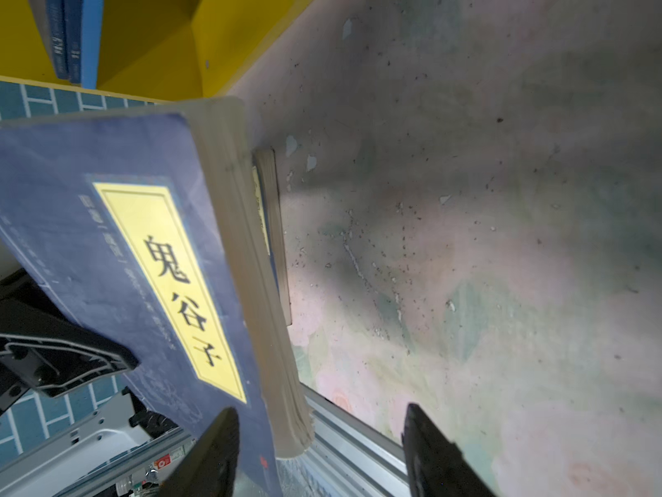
> Which is the more faraway one, the spot at pixel (370, 220) or the spot at pixel (63, 169)? Answer in JSON.
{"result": "spot at pixel (370, 220)"}
> i need the depth for the spot at pixel (3, 480)
[millimeters] Answer in JSON.
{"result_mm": 273}
> Camera distance of the spot at pixel (528, 38)? [millimeters] Answer in JSON.
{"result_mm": 138}
> What is the distance between the camera and the spot at pixel (200, 198)? [millimeters] Answer in JSON.
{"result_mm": 67}
> Find the depth of the spot at pixel (402, 295). [millimeters] Answer in JSON.
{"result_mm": 206}
